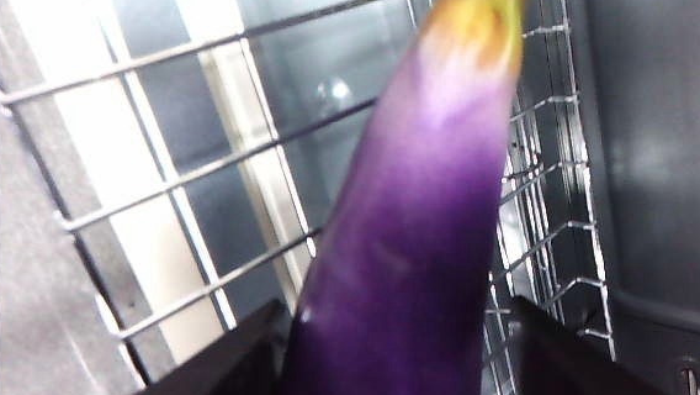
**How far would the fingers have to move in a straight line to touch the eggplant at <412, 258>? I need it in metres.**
Around 0.024 m to the eggplant at <412, 258>.

